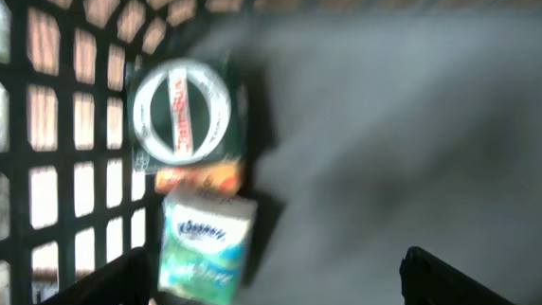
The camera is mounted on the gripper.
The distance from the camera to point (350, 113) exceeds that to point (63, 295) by 0.153 metres.
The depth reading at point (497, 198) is 0.204 metres.
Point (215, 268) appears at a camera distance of 0.188 metres.
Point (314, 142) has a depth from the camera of 0.220 metres.
